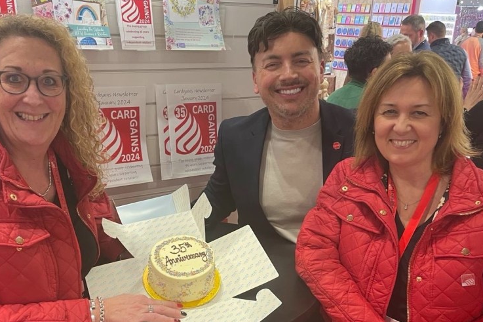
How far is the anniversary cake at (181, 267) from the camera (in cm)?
128.8
